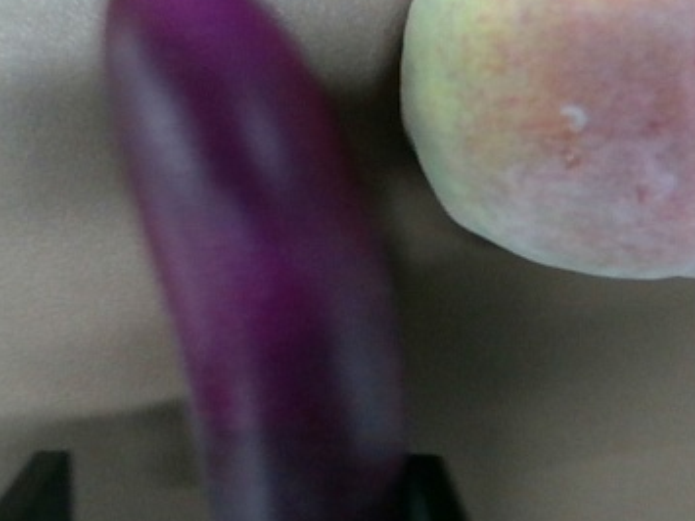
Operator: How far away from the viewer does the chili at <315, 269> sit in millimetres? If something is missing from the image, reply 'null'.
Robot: null
